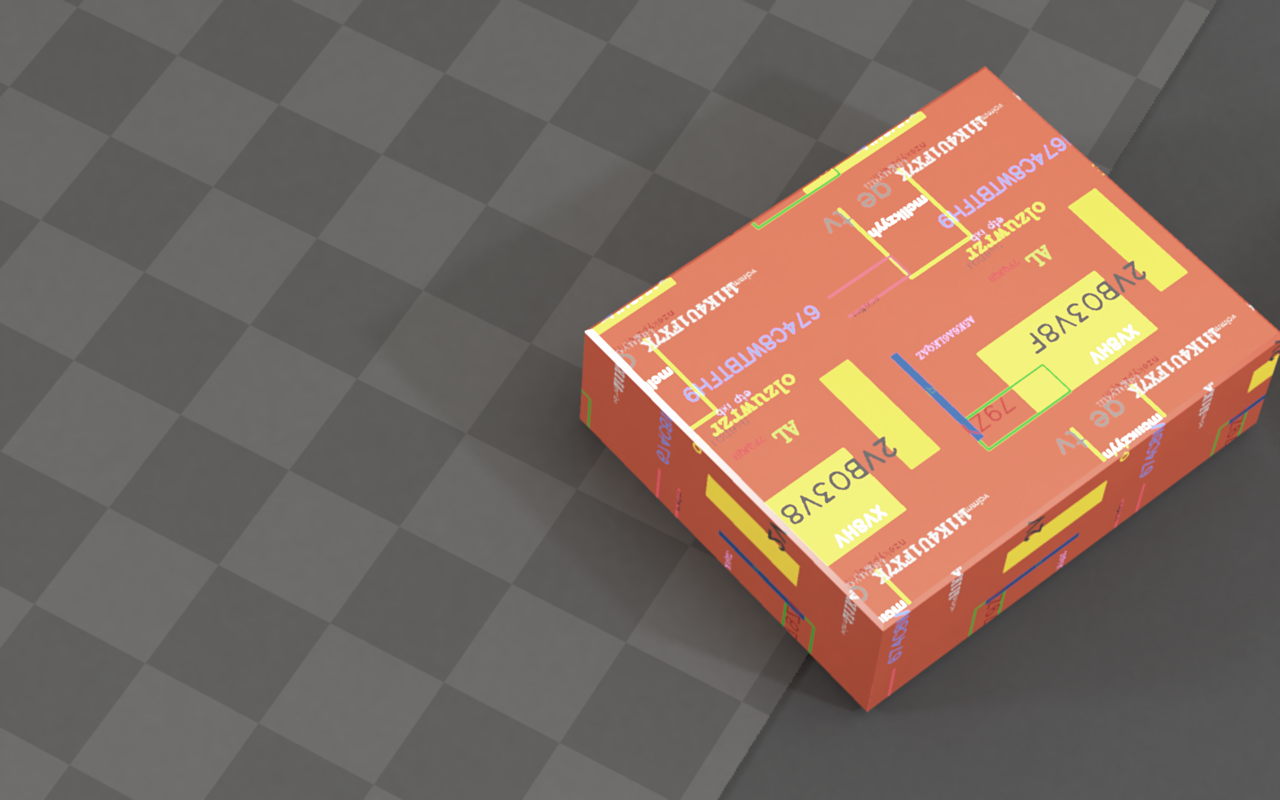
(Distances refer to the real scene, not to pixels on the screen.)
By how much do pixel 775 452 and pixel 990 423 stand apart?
0.116ft

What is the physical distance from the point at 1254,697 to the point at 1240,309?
0.209 feet

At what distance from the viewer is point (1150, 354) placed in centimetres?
60.2

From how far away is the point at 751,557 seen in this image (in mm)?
596

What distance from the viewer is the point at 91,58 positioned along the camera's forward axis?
0.660m

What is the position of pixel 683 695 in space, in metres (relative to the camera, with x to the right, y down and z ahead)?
(0.007, 0.047, 0.594)

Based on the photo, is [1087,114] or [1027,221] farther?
[1087,114]

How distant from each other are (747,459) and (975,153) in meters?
0.074

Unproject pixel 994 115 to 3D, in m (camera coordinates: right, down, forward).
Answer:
(0.060, -0.048, 0.628)

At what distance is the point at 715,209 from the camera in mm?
648

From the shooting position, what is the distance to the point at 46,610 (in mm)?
597

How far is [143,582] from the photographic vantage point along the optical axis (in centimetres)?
60.1

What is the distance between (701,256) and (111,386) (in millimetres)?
102

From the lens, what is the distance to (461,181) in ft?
2.129

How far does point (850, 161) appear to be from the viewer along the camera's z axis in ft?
2.037

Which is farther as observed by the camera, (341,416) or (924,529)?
(341,416)

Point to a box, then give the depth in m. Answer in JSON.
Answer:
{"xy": [925, 382], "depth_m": 0.597}

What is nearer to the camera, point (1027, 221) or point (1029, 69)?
point (1027, 221)
